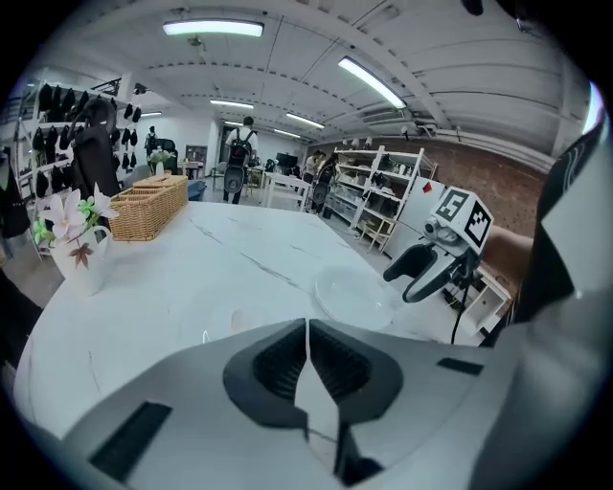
### Tell me the distance between pixel (211, 185) and pixel (370, 154). Report lengths in m. Reply in plain English.
It's about 4.78 m.

### Of the two, pixel (262, 299) and pixel (211, 185), which is closest to the camera? Reply in plain English.
It looks like pixel (262, 299) is nearer.

### Can you tell how far pixel (360, 242) is from the camera? Report lengths in m. Reply in plain English.
Its depth is about 2.75 m.

### Could you estimate how far pixel (407, 169) is from the camera? Report lengths in m. Reply in plain English.
I'd say 2.13 m.

### Straight-line distance, pixel (360, 242) to pixel (407, 169)? Report lengths in m. Reply in plain English.
Somewhere around 1.66 m.

### camera to pixel (397, 137) longer than camera to pixel (342, 300)? True or false?
true

